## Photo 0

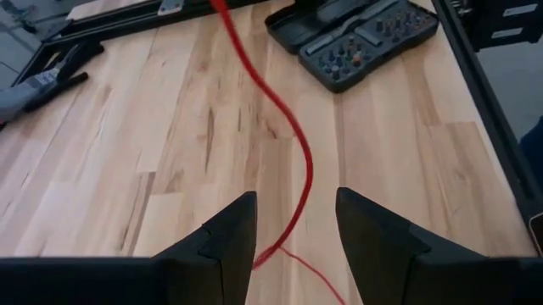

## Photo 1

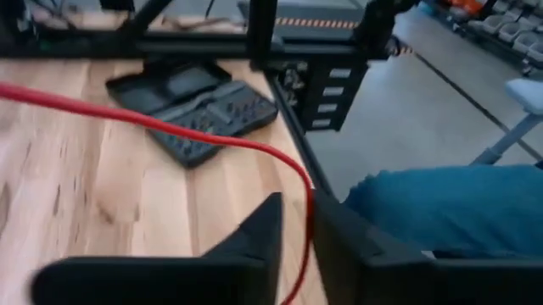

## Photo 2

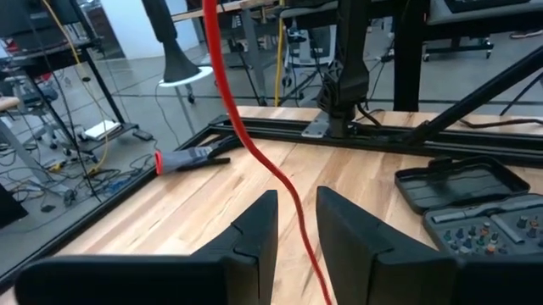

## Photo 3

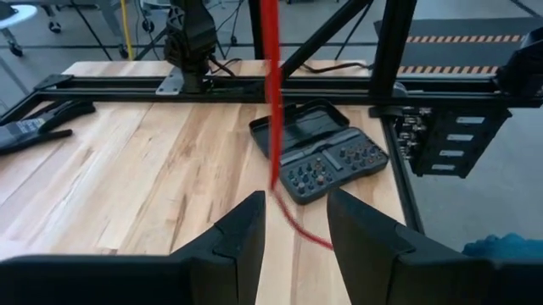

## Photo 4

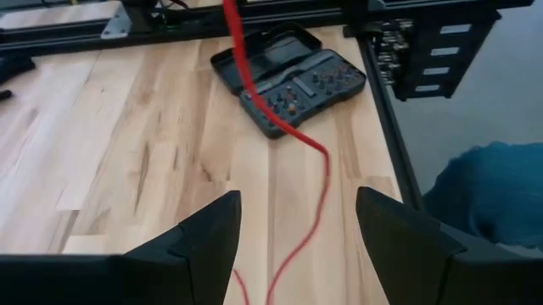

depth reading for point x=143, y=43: 498 mm
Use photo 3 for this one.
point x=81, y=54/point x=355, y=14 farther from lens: Point x=81, y=54
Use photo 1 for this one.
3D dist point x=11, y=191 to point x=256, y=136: 258 mm
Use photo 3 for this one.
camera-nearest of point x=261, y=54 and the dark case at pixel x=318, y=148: The dark case at pixel x=318, y=148
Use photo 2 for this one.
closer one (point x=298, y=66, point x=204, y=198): Point x=204, y=198
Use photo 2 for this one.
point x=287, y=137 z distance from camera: 654 mm
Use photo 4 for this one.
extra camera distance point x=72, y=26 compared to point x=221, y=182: 213 mm
